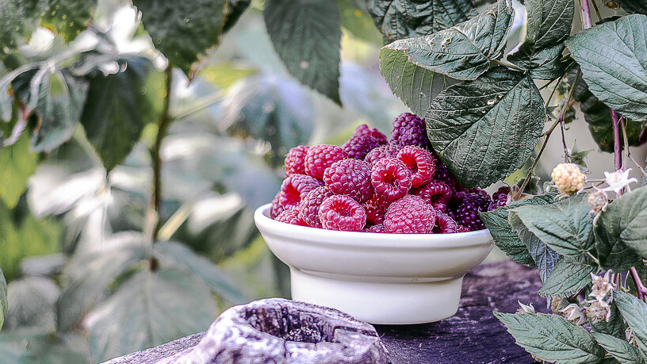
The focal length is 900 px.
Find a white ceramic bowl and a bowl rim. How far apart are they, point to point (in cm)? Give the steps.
White ceramic bowl: pixel (375, 270), depth ≈ 39.0 cm
Bowl rim: pixel (368, 236), depth ≈ 37.6 cm
Offset in the image plane ≈ 1.6 cm
Depth offset = 39.0 - 37.6 = 1.4 cm
Distance = √(offset in the image plane² + depth offset²) = √(1.6² + 1.4²) = 2.1 cm
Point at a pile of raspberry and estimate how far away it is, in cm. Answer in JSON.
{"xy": [378, 185], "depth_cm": 39.6}
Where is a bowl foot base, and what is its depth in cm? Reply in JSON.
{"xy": [381, 298], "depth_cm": 40.7}
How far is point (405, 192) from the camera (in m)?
0.397
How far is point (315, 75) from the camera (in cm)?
54.6
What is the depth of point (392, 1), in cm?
44.6
